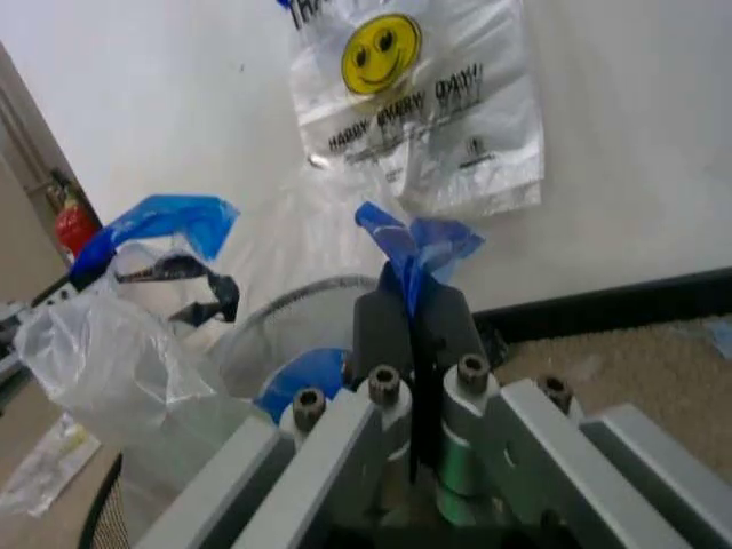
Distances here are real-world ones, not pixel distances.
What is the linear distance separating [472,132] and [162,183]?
0.619 m

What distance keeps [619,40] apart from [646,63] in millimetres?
35

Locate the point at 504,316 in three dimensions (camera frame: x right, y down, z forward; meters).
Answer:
(0.224, 0.049, 0.587)

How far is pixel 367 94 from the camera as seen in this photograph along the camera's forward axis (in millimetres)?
473

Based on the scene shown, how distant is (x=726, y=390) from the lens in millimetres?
414

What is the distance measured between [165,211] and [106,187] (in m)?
0.633

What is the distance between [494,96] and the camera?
1.384 ft

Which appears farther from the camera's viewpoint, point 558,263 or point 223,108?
point 223,108

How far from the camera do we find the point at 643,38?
397 mm

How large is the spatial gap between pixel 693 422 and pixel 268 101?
25.24 inches

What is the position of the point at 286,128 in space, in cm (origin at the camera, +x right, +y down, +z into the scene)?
(-12.4, -17.6, 59.4)

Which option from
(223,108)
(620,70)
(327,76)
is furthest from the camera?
(223,108)

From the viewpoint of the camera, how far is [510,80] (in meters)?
0.410

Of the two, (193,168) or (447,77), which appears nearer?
(447,77)

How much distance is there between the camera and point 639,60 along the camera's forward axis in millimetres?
404

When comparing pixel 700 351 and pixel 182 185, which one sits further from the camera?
pixel 182 185

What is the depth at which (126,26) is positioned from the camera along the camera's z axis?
0.633 metres

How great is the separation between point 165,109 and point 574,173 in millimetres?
677

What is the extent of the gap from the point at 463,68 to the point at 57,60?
788mm

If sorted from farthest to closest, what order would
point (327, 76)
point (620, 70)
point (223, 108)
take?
point (223, 108) > point (327, 76) > point (620, 70)

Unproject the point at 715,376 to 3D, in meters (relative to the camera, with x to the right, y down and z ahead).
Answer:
(0.413, 0.090, 0.430)

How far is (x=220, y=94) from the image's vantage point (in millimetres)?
616

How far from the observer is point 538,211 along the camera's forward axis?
0.509 m
